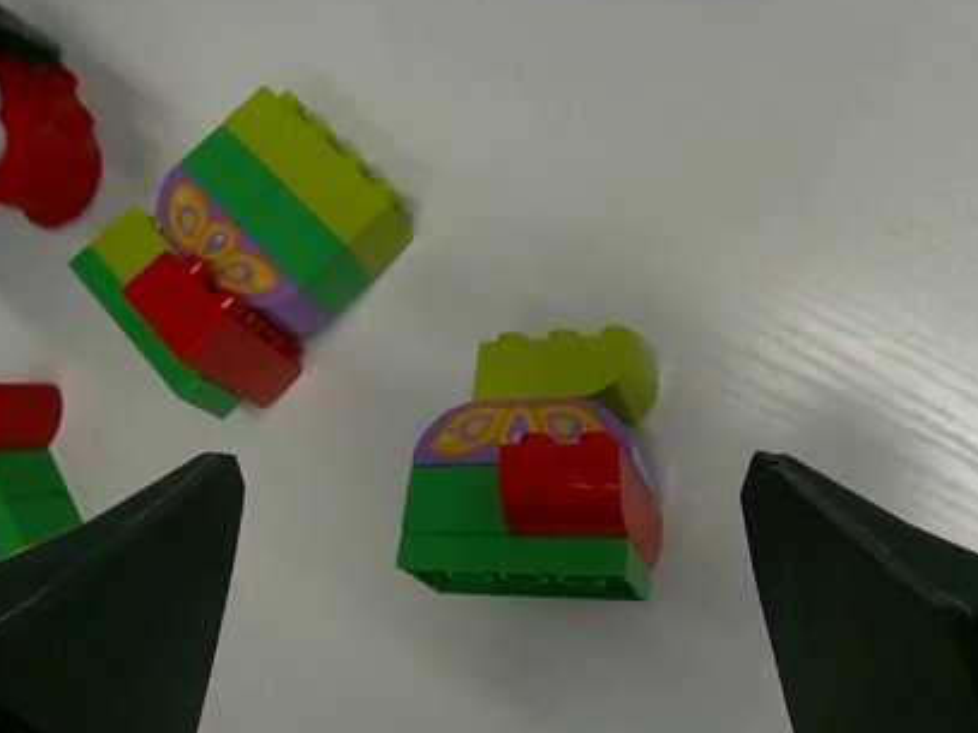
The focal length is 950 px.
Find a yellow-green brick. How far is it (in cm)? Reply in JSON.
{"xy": [354, 200], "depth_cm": 29.2}
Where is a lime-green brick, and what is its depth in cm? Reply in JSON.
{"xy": [183, 380], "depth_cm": 28.3}
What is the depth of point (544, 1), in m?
0.311
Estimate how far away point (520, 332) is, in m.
0.304
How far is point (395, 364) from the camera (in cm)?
31.7
